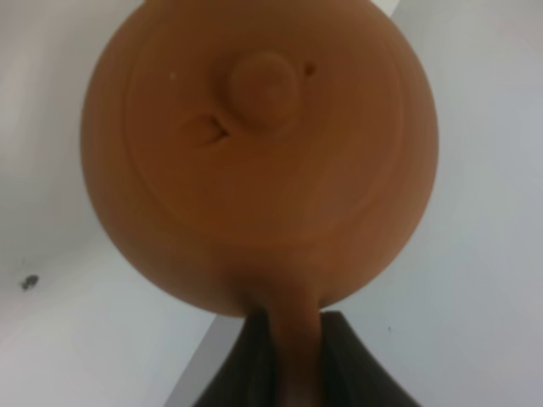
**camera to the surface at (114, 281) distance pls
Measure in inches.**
10.4in

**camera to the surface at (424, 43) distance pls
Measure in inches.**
15.2in

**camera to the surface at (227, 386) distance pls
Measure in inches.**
3.4in

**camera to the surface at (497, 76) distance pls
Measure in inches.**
14.6in

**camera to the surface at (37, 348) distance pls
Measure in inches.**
9.6in

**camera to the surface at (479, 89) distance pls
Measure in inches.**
14.7in

